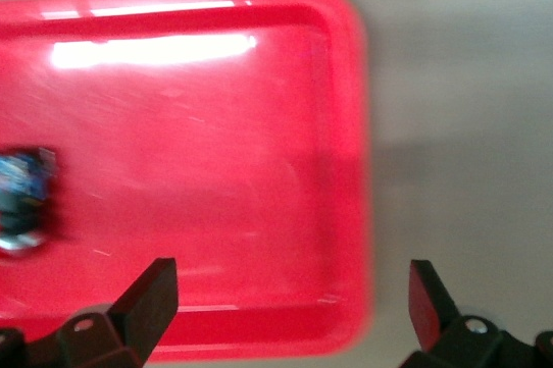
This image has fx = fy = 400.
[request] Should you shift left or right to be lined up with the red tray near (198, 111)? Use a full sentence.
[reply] With respect to the fingers, the red tray near (198, 111) is located on the left.
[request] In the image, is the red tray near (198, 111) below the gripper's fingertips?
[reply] No.
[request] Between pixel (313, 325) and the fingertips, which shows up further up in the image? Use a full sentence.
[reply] In the image, the fingertips appear further up.
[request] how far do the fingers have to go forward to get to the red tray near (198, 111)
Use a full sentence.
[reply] Depth-wise, along the approach, the red tray near (198, 111) lies in front of the fingers by 0.122 metres.
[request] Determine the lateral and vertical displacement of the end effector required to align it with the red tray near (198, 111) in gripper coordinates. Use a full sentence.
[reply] To line the gripper up with the red tray near (198, 111) in its own frame, it should move 0.075 metres to the left and 0.068 metres up.
